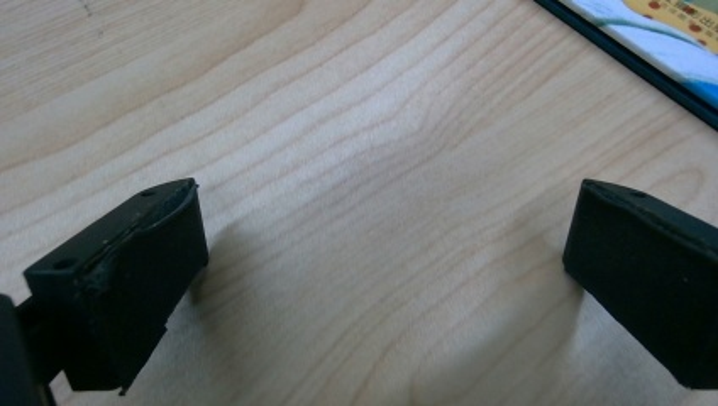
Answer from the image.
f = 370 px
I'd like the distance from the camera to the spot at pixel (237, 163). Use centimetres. Estimated at 12.1 centimetres.
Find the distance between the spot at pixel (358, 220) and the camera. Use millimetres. Roughly 115 millimetres from the viewpoint.
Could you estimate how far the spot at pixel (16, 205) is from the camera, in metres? Looks like 0.114 metres.
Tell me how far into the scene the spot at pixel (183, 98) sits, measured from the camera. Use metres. Estimated at 0.130 metres.
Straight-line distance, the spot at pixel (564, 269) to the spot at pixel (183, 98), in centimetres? roughly 13.4 centimetres
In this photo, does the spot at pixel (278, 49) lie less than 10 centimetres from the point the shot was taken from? no
